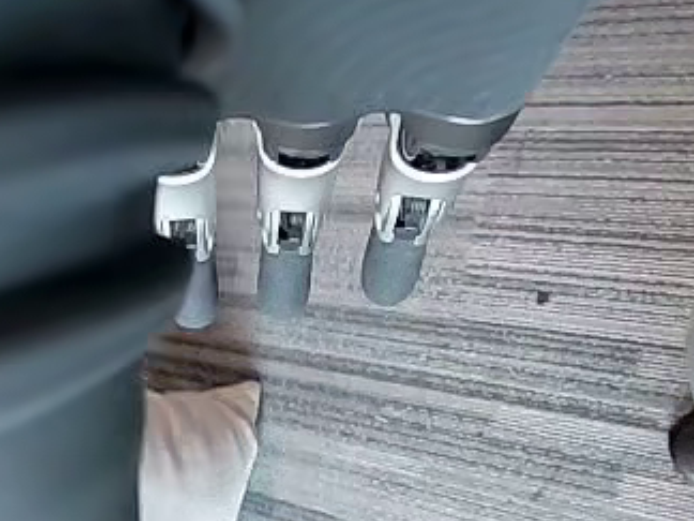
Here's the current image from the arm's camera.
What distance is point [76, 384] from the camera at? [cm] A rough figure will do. About 6 centimetres
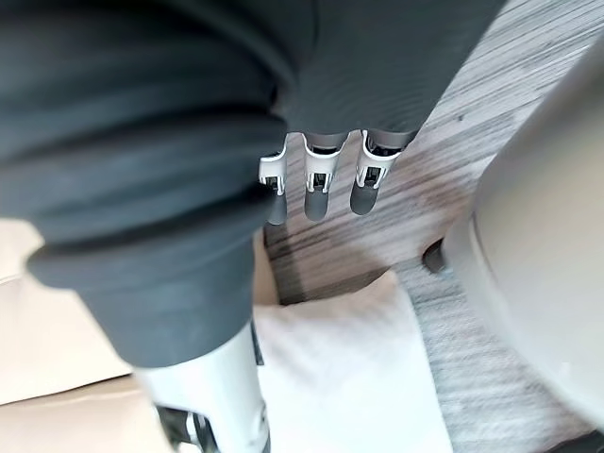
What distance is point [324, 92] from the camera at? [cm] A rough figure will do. About 7 centimetres
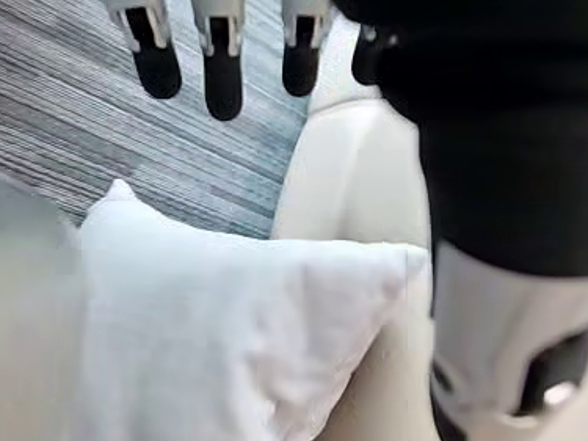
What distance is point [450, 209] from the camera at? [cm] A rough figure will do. About 7 centimetres
